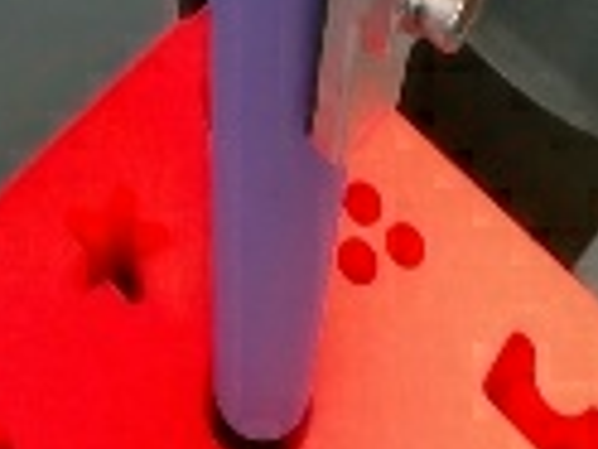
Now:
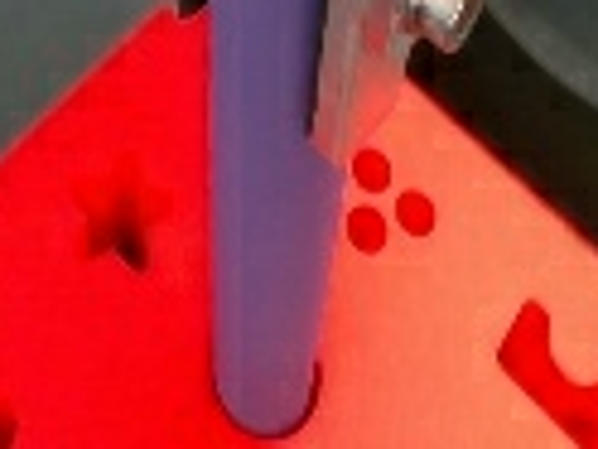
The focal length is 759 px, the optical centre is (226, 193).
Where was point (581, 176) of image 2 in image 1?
[536, 175]
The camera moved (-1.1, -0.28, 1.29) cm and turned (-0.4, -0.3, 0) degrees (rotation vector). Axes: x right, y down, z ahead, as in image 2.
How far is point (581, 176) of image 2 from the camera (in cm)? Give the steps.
Same point in image 1: (536, 175)
Lens distortion: small
Corrected for the turn = (536, 175) rotated by (0.4, 0.3, 0) degrees = (541, 170)
Disparity in x = 541 - 581 = -40 px
Pixels from centre = 541 - 226 = 315 px
Depth = (focal length · move right - pixels from centre · move ahead) / disparity = (759 · (-1.1) - 315 · 1.29) / (-40) = (-834.9 - 406.35) / (-40) = -1241.25 / (-40) = 31.0 cm
